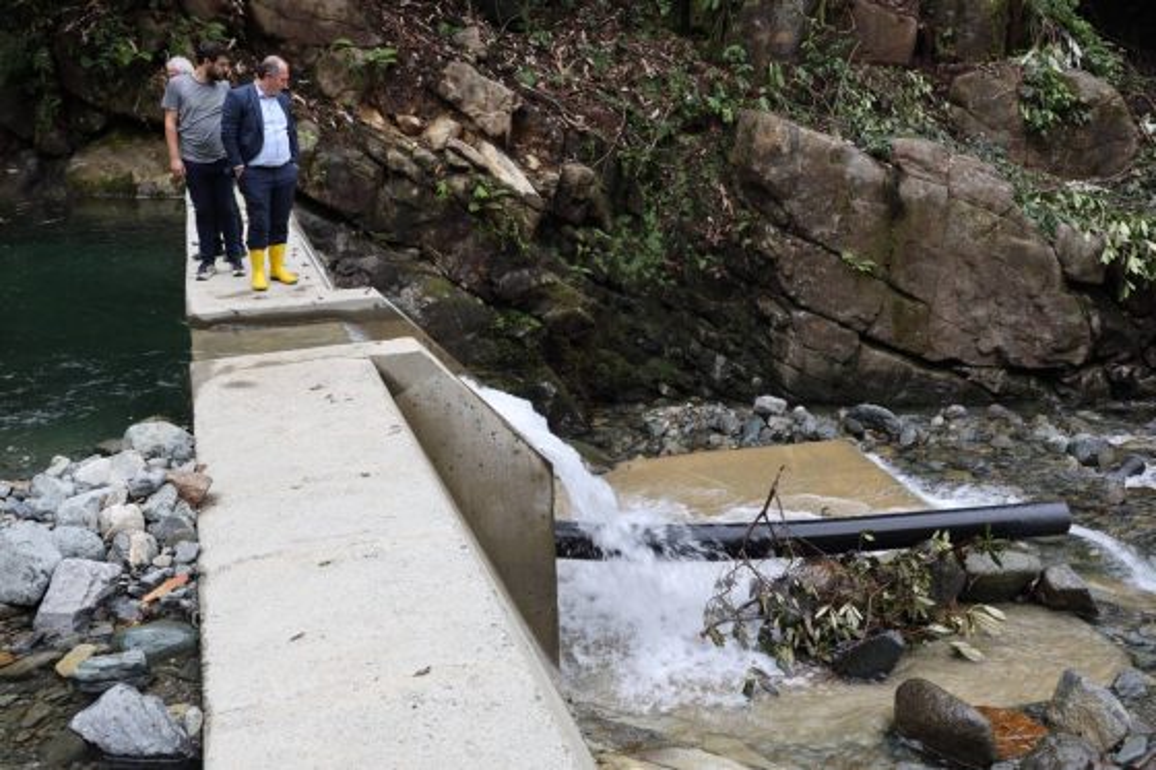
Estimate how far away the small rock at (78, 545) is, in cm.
470.5
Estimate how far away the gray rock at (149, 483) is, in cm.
535.9
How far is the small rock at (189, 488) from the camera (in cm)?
455.1
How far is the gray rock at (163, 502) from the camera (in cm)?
508.6
